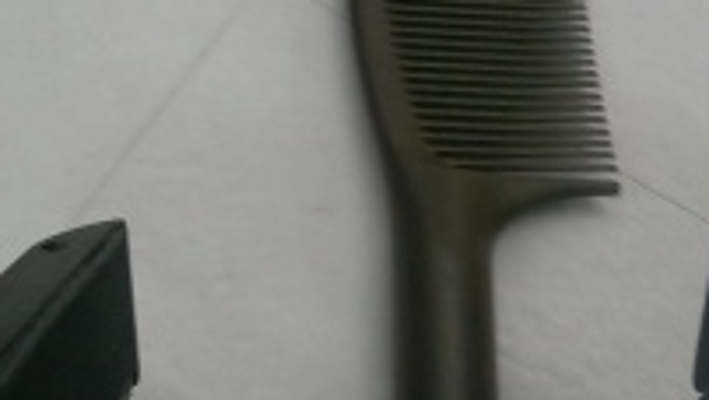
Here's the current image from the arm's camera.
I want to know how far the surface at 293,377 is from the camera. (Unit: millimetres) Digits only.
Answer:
147
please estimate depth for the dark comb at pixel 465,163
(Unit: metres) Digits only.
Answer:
0.155
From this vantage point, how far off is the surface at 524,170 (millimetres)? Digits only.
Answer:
156
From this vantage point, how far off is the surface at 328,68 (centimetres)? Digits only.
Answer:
16.6
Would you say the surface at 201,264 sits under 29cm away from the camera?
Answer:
Yes.
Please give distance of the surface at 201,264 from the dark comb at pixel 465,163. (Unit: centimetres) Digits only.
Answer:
5.7
